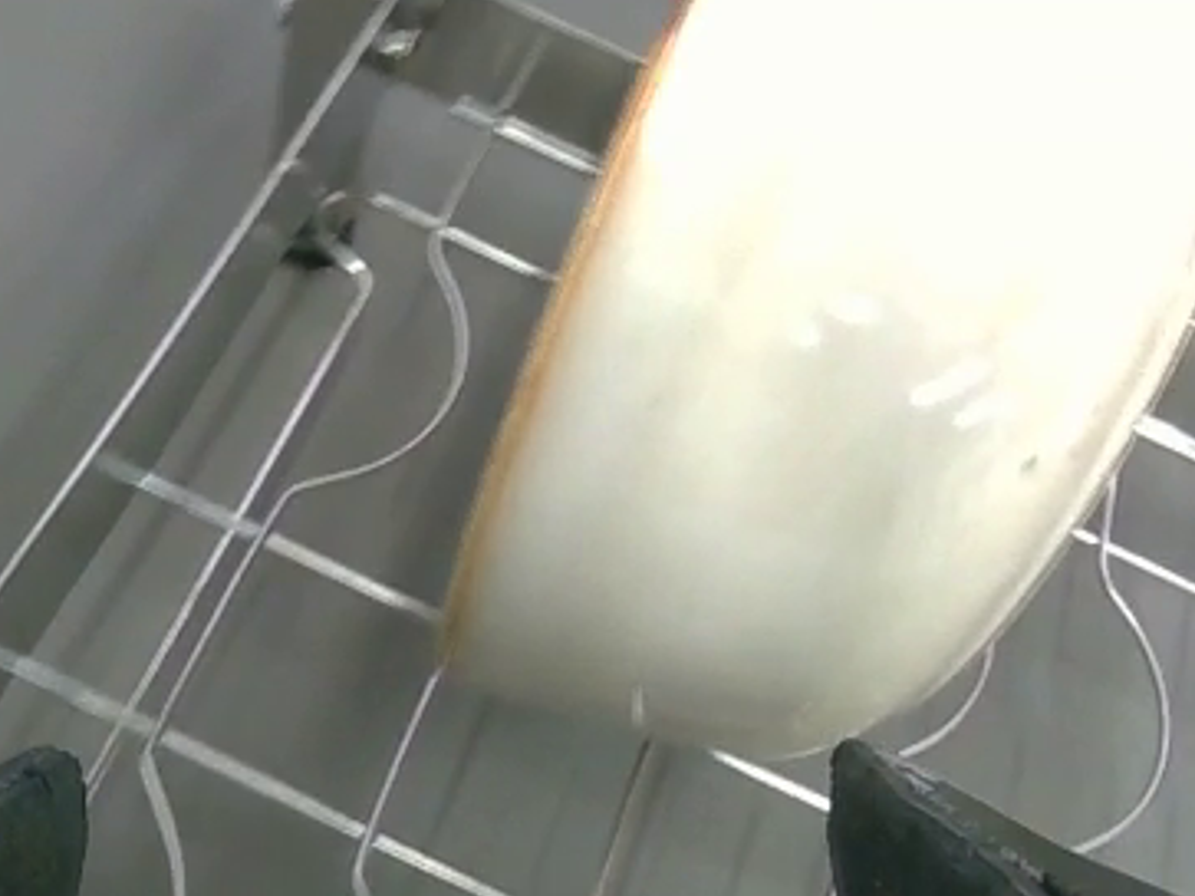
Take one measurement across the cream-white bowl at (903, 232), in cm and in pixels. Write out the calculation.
True span: about 6.3 cm
Opposite edges: (604, 169), (1158, 391)
Span in pixels = sqrt((1158 - 604)^2 + (391 - 169)^2) = 597 px
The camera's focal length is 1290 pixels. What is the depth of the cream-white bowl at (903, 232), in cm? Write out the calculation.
Distance = focal length * true span / span in pixels = 1290 * 6.3 / 597 = 13.6 cm
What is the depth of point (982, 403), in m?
0.129
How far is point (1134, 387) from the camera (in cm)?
13.3
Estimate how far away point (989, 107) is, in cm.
12.3
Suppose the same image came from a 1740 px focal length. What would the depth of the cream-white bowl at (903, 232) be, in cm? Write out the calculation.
Distance = focal length * true span / span in pixels = 1740 * 6.3 / 597 = 18.4 cm
